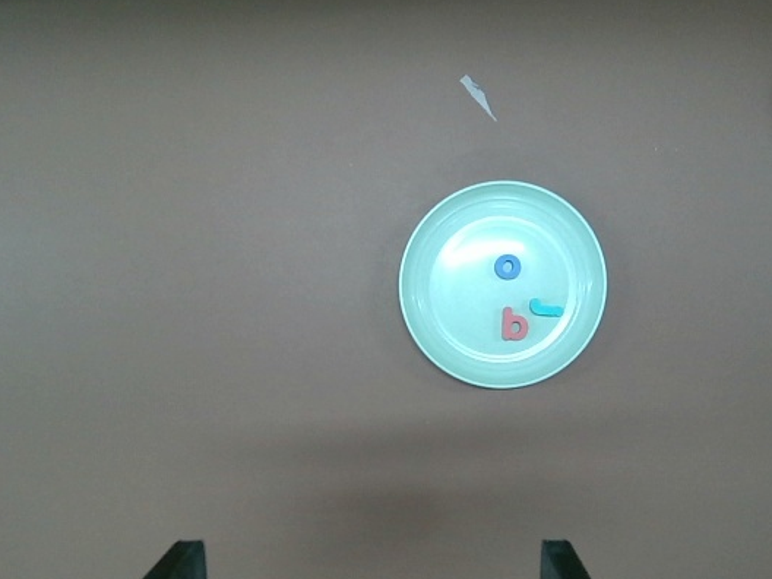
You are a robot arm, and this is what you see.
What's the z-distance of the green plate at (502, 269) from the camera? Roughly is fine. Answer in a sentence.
The green plate at (502, 269) sits about 56 cm away.
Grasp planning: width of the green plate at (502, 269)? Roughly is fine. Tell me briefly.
About 20 cm.
